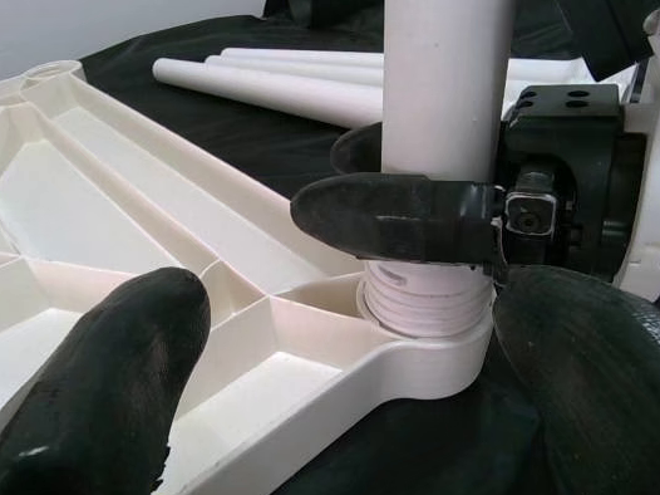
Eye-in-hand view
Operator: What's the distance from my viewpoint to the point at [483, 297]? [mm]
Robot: 184
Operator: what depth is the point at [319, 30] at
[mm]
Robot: 608
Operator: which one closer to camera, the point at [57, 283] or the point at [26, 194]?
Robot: point at [57, 283]
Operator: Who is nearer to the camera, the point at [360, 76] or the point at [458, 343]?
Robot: point at [458, 343]
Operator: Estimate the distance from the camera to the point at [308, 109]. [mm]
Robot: 406
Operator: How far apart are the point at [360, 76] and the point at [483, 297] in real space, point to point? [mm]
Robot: 271
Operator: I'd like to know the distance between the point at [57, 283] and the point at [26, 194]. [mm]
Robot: 113
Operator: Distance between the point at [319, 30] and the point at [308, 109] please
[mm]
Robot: 249
